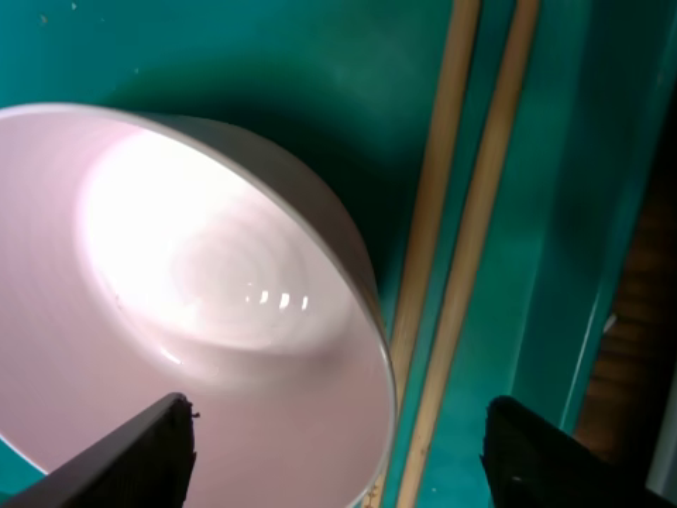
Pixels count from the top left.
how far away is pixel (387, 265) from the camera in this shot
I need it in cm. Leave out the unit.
13.1
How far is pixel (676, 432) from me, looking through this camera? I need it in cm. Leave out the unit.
13.4
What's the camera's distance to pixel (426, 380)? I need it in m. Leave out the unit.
0.145
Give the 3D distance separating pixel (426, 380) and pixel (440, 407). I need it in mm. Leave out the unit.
12
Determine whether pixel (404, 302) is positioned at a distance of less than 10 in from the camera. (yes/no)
yes
